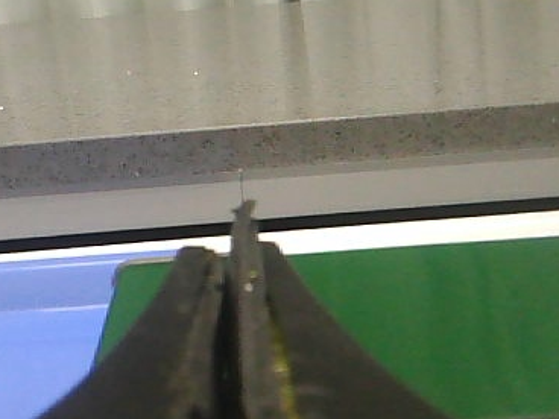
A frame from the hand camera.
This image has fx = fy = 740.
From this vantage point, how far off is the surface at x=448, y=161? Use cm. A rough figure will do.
I'd estimate 63cm.

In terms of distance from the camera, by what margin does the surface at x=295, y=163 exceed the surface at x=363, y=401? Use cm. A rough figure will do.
Just about 54cm.

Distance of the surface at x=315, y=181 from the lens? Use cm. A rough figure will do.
Looks like 63cm.

